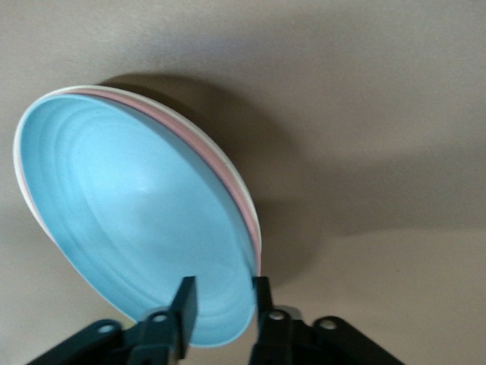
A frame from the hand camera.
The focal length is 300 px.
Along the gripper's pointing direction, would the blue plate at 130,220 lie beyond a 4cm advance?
yep

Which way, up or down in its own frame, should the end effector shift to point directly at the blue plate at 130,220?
Move the gripper up.

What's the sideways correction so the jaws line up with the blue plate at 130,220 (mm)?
80mm left.

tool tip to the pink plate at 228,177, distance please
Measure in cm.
6.4cm from the fingertips.

